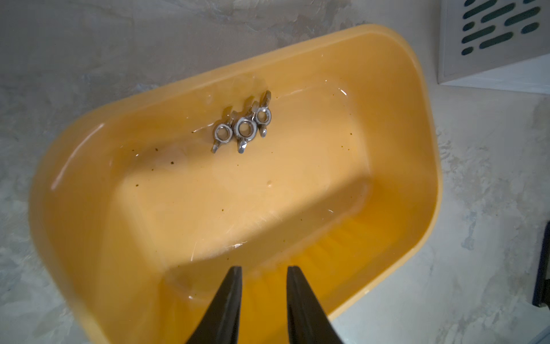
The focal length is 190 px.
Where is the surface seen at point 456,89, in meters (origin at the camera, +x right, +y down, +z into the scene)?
(0.243, -0.094, 0.246)

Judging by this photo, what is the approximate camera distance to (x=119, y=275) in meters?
0.116

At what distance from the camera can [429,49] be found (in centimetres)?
22.5

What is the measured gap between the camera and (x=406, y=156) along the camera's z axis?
0.172m

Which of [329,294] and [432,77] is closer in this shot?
[329,294]

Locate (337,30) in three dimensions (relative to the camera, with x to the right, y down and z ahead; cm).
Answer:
(6.7, -12.2, 18.3)

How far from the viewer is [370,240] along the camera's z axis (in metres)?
0.175

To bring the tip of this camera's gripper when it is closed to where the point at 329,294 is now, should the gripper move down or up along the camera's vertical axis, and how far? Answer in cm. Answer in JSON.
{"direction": "down", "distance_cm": 3.9}

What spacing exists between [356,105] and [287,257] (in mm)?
152

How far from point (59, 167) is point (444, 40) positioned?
1.209 ft

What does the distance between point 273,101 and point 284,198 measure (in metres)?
0.081

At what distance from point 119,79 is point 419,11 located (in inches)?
12.00

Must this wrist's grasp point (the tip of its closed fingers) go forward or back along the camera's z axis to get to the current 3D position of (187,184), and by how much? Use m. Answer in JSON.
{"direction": "forward", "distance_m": 0.055}

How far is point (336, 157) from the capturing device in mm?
192

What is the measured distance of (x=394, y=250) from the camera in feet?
0.524

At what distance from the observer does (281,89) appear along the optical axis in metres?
0.162

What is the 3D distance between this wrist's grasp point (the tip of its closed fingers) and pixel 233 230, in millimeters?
75

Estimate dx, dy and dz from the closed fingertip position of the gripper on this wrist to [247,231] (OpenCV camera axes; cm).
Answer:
(-1.8, 0.2, 7.3)

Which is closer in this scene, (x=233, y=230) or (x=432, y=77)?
(x=233, y=230)

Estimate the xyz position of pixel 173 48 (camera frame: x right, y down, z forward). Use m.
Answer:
(-0.069, -0.082, 0.141)

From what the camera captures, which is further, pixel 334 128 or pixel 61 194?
pixel 334 128

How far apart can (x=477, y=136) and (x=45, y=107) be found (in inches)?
18.17

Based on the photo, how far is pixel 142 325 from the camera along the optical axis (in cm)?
11.8

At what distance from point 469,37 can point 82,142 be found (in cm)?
35.8

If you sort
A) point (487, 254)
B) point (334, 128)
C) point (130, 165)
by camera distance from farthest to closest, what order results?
point (487, 254) > point (334, 128) > point (130, 165)

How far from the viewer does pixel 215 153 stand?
145 mm

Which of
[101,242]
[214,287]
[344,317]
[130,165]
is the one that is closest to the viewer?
[101,242]
